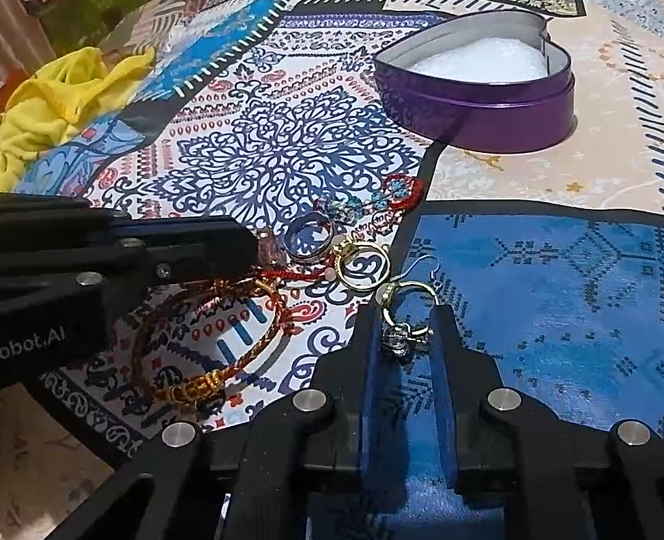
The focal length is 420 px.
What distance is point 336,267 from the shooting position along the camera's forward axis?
155 mm

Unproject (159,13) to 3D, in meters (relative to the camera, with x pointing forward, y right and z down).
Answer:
(0.944, -0.512, -0.680)

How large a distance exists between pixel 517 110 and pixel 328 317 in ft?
0.362

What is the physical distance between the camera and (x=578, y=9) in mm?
242

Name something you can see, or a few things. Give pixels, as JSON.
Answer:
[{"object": "gold hoop earring", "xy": [407, 291]}, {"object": "red braided bracelet", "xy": [206, 343]}, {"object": "clear stone", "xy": [403, 336]}]

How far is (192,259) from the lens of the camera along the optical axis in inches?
5.14

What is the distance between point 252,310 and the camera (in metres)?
0.154

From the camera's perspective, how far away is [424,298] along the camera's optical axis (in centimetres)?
13.7

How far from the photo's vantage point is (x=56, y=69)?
0.562 m

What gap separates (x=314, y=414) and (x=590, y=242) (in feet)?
0.344

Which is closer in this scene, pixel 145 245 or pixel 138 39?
pixel 145 245

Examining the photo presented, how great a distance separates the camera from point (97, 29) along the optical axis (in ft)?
4.071

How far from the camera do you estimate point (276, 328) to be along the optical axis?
0.146 m

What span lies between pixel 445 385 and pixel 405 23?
10.70 inches

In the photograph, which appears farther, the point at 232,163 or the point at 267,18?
the point at 267,18

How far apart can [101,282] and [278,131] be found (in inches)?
6.17

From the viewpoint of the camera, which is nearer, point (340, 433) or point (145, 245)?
point (340, 433)

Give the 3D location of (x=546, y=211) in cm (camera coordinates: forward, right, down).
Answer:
(13.7, 7.7, -2.0)
